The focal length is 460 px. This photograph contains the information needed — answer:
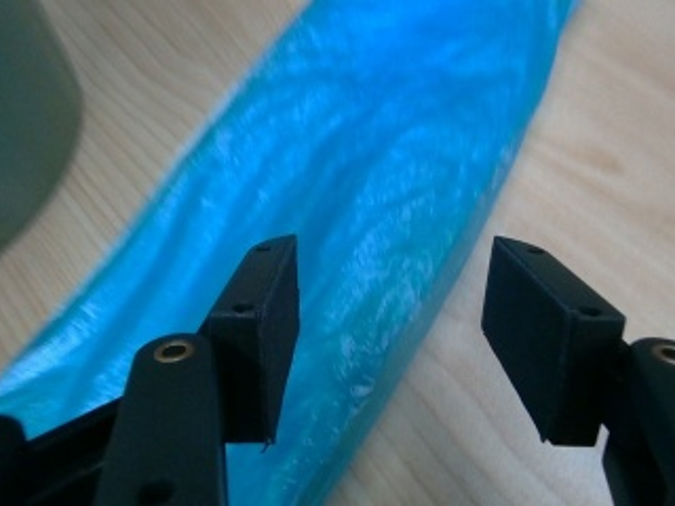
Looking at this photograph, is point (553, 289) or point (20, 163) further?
point (20, 163)

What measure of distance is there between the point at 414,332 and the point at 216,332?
0.092 metres

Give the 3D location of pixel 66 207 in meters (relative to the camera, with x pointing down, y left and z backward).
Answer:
(-0.017, 0.101, -0.172)

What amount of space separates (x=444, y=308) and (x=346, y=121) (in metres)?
0.085

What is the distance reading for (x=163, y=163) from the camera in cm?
18.0

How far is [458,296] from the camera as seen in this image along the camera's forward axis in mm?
157

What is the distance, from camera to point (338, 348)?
0.482 ft

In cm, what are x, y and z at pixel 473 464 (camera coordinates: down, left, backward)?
(6.3, -4.1, -13.5)

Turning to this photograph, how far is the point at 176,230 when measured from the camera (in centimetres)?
16.6

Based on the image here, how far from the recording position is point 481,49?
0.661 feet

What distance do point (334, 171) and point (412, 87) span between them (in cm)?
5.4

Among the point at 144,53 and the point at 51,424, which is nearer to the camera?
the point at 51,424

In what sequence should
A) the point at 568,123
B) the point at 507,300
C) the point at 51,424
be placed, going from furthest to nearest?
the point at 568,123
the point at 51,424
the point at 507,300

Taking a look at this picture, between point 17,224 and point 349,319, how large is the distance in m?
0.124

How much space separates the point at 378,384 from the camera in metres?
0.144

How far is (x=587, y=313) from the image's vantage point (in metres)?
0.072

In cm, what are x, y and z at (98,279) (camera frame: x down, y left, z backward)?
(0.9, 8.2, -15.9)

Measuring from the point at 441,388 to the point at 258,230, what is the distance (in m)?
0.082

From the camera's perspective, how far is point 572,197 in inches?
6.86

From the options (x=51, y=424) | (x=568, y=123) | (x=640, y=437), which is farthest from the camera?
(x=568, y=123)

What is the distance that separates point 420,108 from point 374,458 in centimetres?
13.3

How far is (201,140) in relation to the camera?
0.595 feet

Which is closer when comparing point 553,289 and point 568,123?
point 553,289
